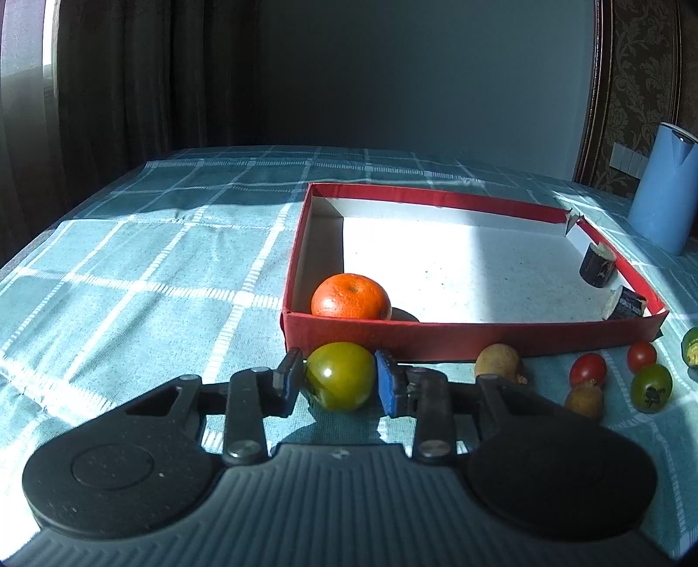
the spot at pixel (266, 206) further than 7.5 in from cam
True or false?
True.

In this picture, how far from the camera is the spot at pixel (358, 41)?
37.1 in.

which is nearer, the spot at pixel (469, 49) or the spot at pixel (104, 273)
The spot at pixel (104, 273).

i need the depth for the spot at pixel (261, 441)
2.5 in.

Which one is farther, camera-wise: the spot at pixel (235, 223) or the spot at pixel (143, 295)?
The spot at pixel (235, 223).

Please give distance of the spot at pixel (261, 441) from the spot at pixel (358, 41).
49.0 in.

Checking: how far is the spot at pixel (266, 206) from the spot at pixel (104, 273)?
7.3 in.

